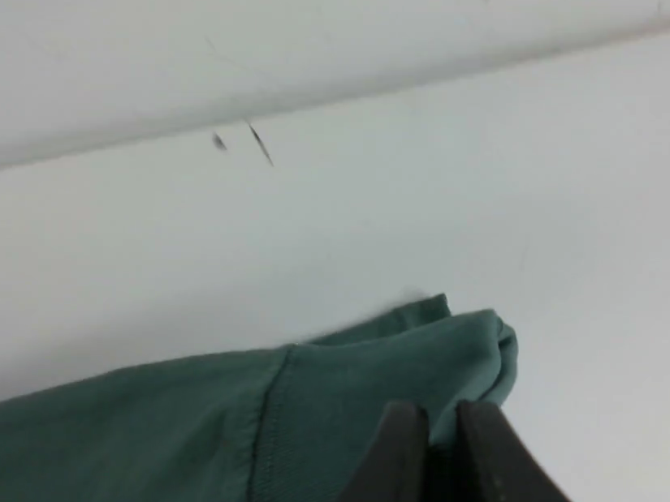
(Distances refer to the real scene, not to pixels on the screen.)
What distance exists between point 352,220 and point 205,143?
80mm

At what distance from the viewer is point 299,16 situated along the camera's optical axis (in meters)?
0.313

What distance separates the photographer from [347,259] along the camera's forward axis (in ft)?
0.932

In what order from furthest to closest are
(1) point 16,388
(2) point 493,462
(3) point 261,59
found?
(3) point 261,59, (1) point 16,388, (2) point 493,462

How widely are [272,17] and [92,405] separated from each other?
168mm

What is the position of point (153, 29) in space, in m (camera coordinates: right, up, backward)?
(-0.074, 0.091, -0.316)

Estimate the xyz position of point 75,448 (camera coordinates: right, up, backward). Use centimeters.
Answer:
(-9.0, -7.0, -27.0)

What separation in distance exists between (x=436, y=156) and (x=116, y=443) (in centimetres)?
16.0

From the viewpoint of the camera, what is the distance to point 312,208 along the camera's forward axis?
29.9 cm

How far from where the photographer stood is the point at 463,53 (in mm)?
319

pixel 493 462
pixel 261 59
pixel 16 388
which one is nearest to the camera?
pixel 493 462

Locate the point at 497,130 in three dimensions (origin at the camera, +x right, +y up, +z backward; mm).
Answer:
(66, 49, -296)

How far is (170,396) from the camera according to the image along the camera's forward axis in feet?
0.894

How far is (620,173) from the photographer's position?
0.898 feet

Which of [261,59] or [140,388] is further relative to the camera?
[261,59]

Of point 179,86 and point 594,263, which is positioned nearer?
point 594,263

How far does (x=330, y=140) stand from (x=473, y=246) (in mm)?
80

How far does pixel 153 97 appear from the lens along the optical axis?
1.134ft

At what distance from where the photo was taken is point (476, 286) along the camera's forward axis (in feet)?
0.873

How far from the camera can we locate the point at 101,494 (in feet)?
0.844

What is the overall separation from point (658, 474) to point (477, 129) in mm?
149

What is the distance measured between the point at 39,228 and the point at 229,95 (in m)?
0.098
